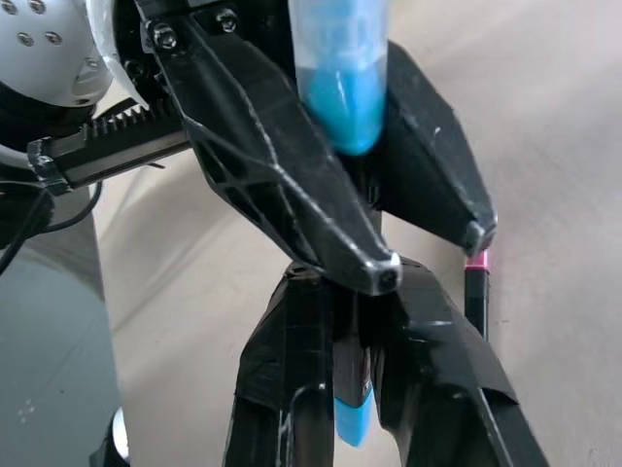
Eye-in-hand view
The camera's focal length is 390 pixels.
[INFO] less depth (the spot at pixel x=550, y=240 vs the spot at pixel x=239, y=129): spot at pixel x=239, y=129
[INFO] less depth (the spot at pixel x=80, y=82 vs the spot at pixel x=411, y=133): spot at pixel x=411, y=133
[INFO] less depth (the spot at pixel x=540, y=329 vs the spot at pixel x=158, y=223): spot at pixel x=540, y=329
